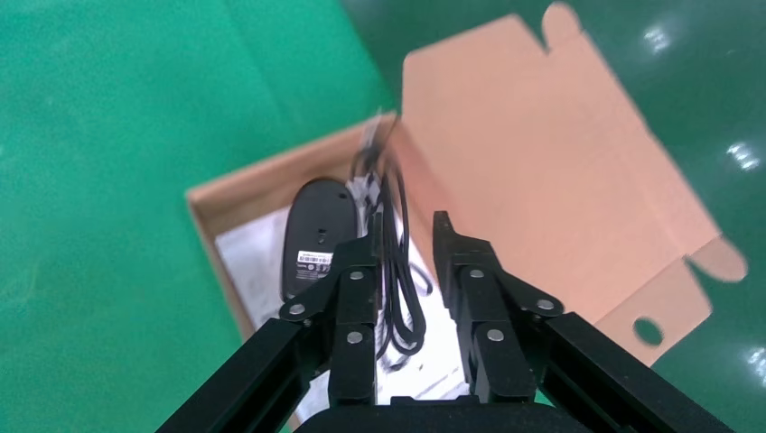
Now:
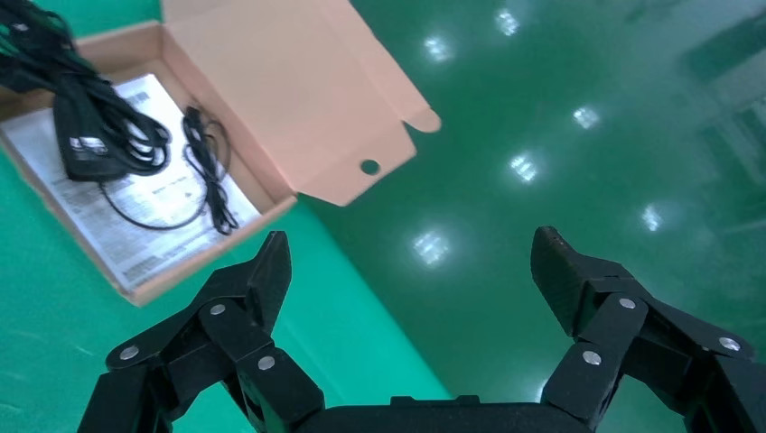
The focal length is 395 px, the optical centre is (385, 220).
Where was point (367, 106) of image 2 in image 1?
[639, 235]
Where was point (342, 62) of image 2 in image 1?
[608, 169]
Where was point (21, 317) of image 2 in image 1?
out of view
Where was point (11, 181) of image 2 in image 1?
[219, 314]
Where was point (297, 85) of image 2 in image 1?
[555, 203]
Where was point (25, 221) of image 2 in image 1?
hidden
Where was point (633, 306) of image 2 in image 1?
on the gripper
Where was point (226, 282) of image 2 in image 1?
on the gripper
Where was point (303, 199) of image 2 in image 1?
hidden
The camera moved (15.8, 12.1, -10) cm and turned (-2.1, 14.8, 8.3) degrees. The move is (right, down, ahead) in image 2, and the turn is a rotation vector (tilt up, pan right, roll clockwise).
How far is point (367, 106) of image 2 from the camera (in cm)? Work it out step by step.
In image 1: (639, 235)
Lens distortion: small
Corrected for the turn = (639, 235) rotated by (2.1, -14.8, -8.3) degrees = (512, 194)
Disparity in x = 512 − 367 = 145 px
Pixels from centre = 512 − 385 = 127 px
Depth = (focal length × move right − pixels from centre × move ahead) ÷ disparity = (395 × 15.8 − 127 × (-10)) ÷ 145 = (6241 − (-1270)) ÷ 145 = 7511 ÷ 145 = 51.8 cm
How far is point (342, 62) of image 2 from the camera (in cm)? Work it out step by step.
In image 1: (608, 169)
Lens distortion: small
Corrected for the turn = (608, 169) rotated by (2.1, -14.8, -8.3) degrees = (480, 138)
Disparity in x = 480 − 342 = 138 px
Pixels from centre = 480 − 385 = 95 px
Depth = (focal length × move right − pixels from centre × move ahead) ÷ disparity = (395 × 15.8 − 95 × (-10)) ÷ 138 = (6241 − (-950)) ÷ 138 = 7191 ÷ 138 = 52.1 cm
